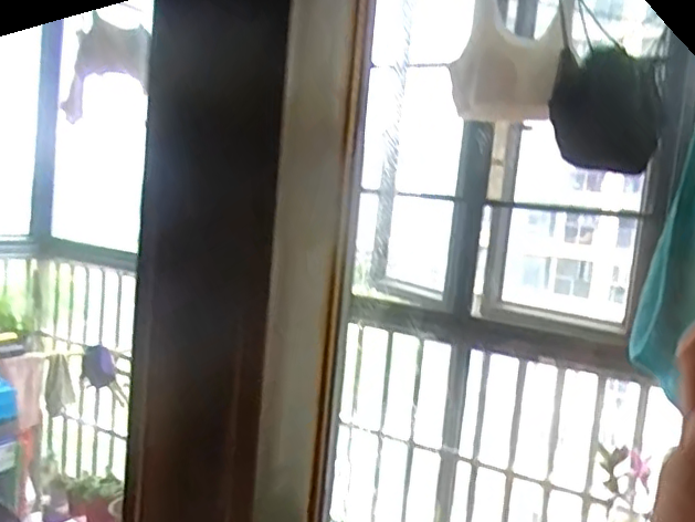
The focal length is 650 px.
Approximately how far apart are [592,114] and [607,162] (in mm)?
101

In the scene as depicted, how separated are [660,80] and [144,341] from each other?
125.6 cm

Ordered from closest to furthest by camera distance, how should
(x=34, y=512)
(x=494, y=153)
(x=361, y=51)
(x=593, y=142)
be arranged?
1. (x=361, y=51)
2. (x=593, y=142)
3. (x=494, y=153)
4. (x=34, y=512)

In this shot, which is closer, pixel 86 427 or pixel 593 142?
pixel 593 142

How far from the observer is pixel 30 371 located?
233.8cm

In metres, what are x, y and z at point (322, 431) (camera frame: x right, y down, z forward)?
(-0.012, 0.083, 0.316)

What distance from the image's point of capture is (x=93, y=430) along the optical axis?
8.620ft

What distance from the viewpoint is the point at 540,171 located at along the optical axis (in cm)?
203.1

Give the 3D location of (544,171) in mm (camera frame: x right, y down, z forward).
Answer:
(621, -281, 2042)

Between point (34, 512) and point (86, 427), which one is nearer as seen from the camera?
point (34, 512)

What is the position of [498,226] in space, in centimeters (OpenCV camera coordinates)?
(46.1, -10.6, 196.9)

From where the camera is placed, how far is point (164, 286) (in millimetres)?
314

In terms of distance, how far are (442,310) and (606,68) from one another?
2.948 ft

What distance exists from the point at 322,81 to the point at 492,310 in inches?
72.04

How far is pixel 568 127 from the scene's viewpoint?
1.275m

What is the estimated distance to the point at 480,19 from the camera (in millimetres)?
1326

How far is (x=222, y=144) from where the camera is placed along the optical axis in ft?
1.001

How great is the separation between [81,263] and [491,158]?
5.941 feet

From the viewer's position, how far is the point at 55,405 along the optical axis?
255.3 centimetres

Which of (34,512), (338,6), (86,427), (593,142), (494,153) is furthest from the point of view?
(86,427)

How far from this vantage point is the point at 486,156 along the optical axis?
6.030 ft

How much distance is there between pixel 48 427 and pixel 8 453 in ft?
2.627

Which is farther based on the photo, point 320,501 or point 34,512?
point 34,512
